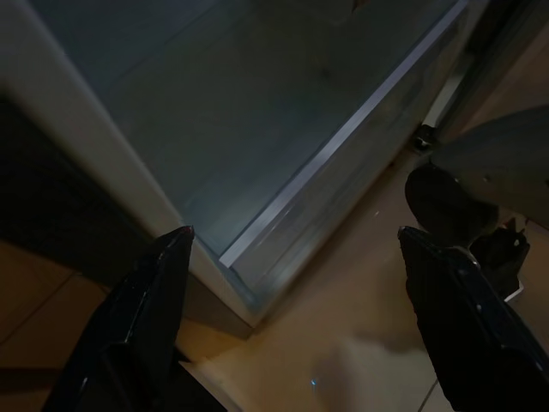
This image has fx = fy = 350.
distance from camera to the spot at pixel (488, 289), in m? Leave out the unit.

0.074

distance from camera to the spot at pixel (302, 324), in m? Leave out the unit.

0.634

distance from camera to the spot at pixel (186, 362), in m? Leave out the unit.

0.604

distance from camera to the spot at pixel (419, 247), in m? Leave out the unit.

0.096

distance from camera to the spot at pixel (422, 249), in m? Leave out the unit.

0.093

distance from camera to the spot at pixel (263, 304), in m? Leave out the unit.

0.540

